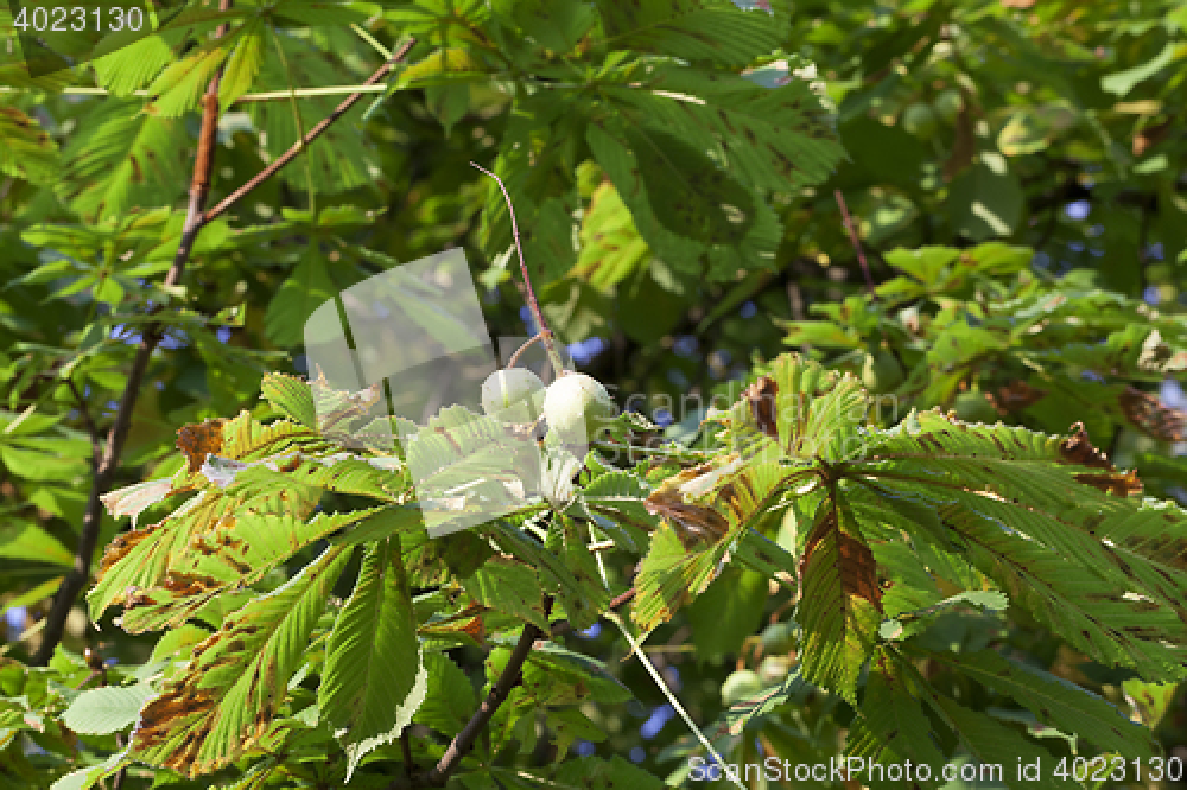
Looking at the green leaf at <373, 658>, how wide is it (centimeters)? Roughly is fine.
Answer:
6
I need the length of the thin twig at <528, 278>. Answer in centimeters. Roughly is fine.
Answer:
13
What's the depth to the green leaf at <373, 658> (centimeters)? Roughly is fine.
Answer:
70
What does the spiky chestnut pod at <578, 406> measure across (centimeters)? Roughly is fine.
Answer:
4
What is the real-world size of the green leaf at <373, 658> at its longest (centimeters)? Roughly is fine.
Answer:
14
